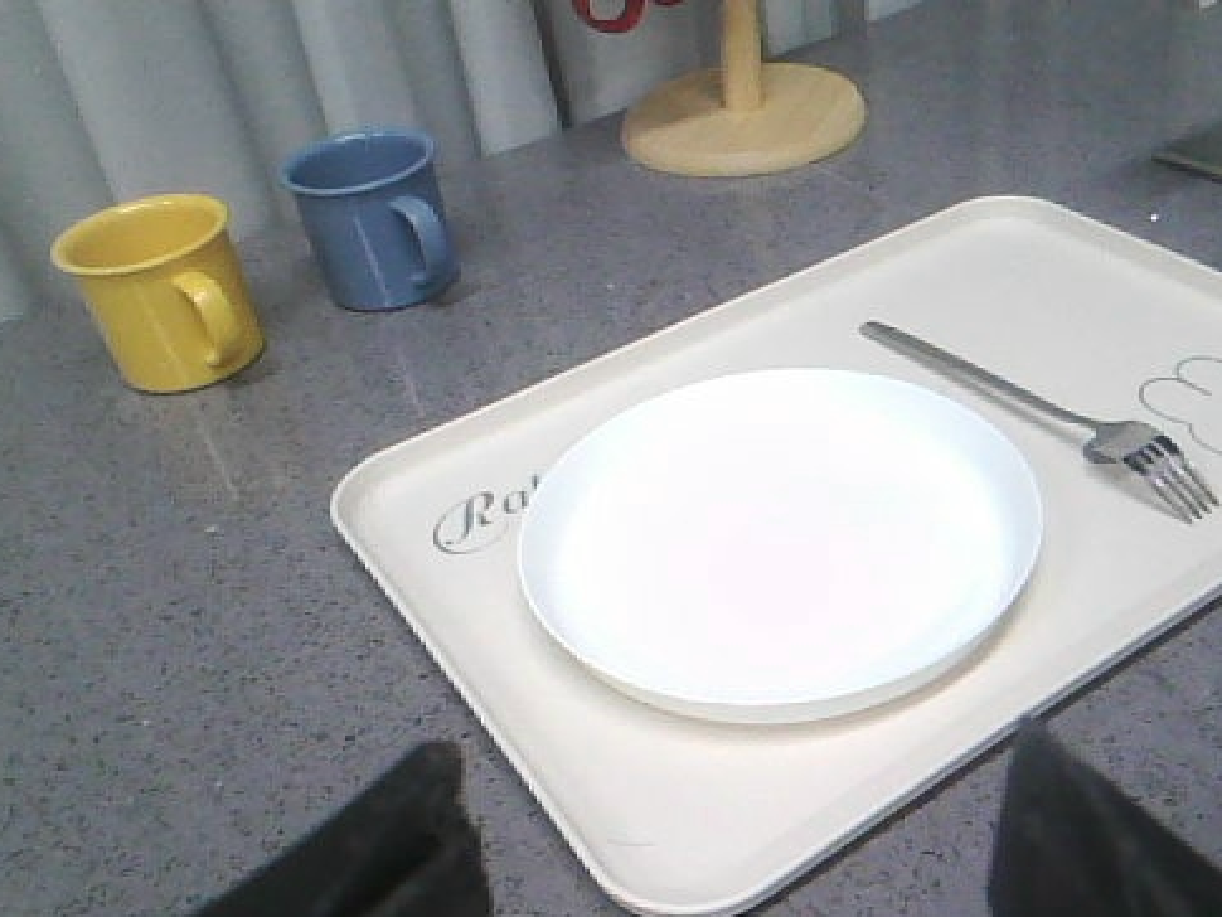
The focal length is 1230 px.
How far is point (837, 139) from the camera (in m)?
0.728
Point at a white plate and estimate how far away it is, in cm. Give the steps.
Pixel: (774, 542)
Endpoints: (520, 546), (1036, 546)
Span in the image = 1036 - 520 = 516 px
Real span: about 18.0 cm
Depth = focal length * real span / span in the image = 1230 * 18.0 / 516 = 42.9 cm
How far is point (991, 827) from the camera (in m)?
0.352
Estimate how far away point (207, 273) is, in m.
0.558
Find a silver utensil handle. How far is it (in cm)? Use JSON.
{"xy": [885, 333], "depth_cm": 55.6}
